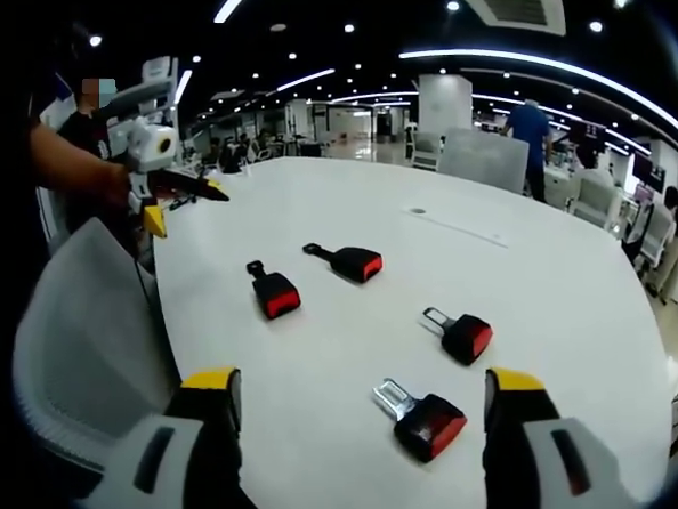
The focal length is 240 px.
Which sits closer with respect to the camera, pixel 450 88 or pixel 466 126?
pixel 450 88

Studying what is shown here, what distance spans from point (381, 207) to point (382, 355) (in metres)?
0.464

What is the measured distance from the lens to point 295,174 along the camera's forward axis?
3.732ft

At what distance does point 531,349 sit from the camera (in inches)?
7.95

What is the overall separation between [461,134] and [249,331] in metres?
1.257

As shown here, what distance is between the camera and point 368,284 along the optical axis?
0.343 meters

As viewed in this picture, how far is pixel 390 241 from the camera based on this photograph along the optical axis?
0.453 metres

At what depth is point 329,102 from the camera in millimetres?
5929

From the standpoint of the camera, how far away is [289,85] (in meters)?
5.438

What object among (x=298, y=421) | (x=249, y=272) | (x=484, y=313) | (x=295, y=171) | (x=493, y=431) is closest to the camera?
(x=493, y=431)

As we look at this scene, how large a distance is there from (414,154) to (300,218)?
2.889m

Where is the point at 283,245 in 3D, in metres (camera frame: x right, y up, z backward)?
(-0.108, 0.017, -0.463)

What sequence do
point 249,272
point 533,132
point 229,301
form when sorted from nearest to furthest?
1. point 229,301
2. point 249,272
3. point 533,132

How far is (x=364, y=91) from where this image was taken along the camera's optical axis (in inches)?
225.37

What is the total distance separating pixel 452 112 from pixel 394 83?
7.091ft

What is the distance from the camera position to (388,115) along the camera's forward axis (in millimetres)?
5533

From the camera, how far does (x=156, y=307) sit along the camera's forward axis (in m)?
0.338

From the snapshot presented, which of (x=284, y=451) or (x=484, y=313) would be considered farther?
(x=484, y=313)

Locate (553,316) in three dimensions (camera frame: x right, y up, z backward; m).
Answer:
(0.310, -0.087, -0.237)

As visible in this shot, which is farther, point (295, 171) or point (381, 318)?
point (295, 171)

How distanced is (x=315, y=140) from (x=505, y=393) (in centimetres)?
671.9

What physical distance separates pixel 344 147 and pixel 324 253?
6.192m

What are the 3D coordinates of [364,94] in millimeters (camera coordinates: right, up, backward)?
(651, 4595, -5740)
